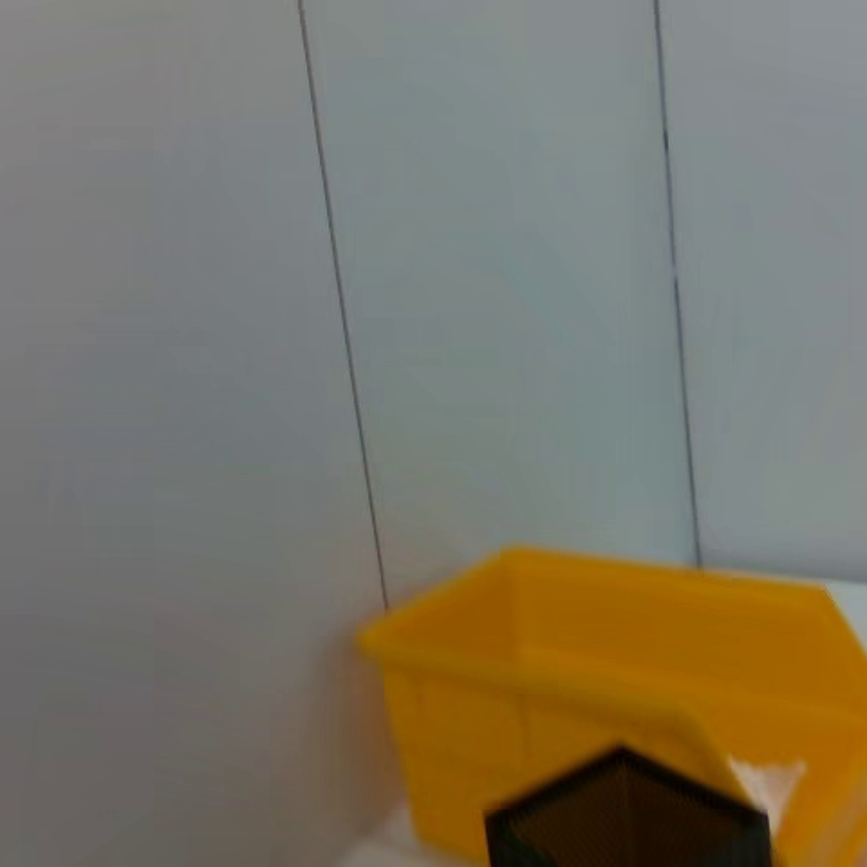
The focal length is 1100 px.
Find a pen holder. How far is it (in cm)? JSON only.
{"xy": [618, 820], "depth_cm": 43.8}
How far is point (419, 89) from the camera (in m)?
0.616
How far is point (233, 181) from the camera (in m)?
0.511
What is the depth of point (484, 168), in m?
0.667
